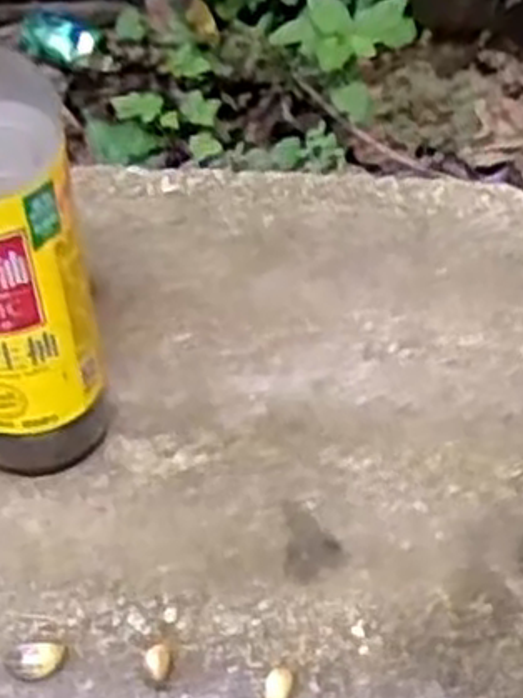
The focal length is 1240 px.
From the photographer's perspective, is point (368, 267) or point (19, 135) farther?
point (368, 267)

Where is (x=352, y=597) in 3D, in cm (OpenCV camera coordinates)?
(4.0, 10.9, 53.9)

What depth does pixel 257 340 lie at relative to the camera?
2.140 feet

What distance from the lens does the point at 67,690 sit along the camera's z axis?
1.672ft

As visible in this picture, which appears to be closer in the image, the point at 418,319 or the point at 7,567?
the point at 7,567

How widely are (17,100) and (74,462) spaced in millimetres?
175

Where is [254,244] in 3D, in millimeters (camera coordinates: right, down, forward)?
(-4, -59, 721)

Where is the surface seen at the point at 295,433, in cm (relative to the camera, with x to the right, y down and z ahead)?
(1.7, 4.2, 60.5)

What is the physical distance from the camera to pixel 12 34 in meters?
1.661

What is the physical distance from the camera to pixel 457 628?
528 millimetres

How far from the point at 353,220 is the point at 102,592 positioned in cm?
27.8

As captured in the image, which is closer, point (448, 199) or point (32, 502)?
point (32, 502)

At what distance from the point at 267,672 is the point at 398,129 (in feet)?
4.254

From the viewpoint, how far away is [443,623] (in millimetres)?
530

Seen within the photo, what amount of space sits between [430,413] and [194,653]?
0.177 metres

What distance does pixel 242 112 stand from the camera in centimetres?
158.8

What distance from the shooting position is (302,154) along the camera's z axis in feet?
5.109

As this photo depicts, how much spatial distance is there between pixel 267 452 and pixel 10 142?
20.7cm

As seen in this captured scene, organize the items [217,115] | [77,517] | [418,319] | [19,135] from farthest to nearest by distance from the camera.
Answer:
[217,115] > [418,319] > [77,517] > [19,135]

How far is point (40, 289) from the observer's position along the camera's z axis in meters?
0.513

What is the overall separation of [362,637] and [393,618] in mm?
17

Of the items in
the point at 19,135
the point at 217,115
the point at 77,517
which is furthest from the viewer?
the point at 217,115

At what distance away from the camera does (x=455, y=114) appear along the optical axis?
1.760 metres
